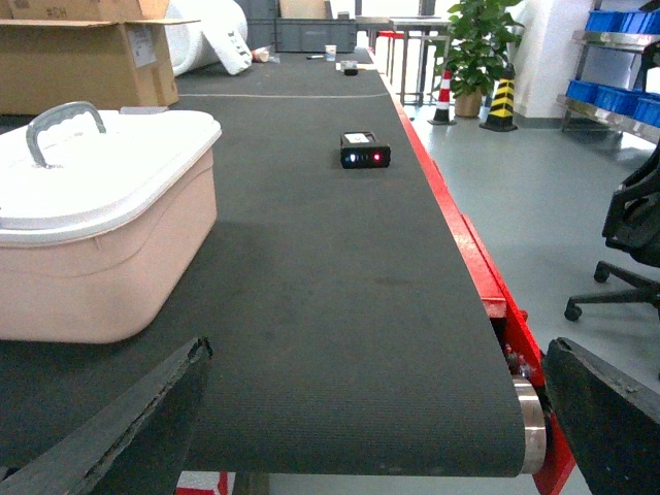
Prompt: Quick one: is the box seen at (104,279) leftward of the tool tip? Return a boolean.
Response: True

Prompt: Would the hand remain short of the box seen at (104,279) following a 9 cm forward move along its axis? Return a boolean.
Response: True

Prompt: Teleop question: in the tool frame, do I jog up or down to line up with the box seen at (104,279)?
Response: Down

